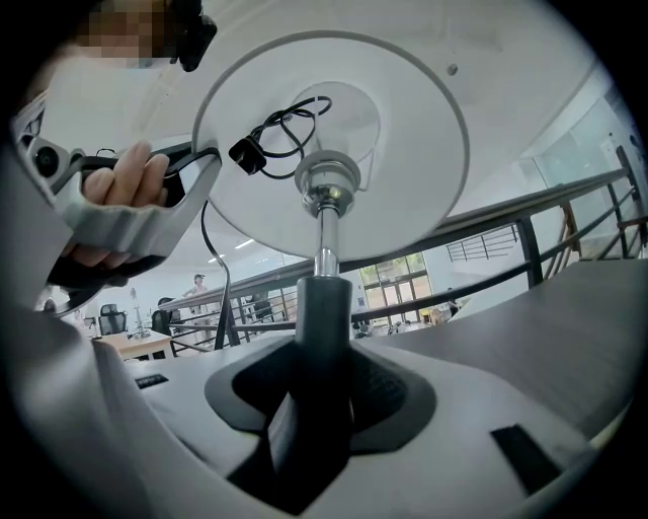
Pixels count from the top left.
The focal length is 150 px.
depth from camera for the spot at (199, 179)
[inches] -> 3.1
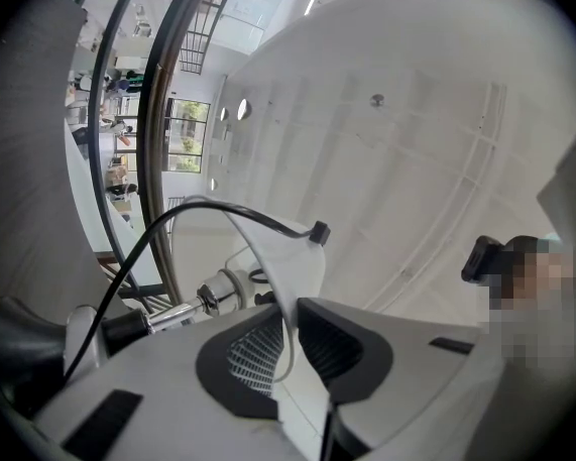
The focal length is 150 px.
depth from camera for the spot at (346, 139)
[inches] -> 98.1
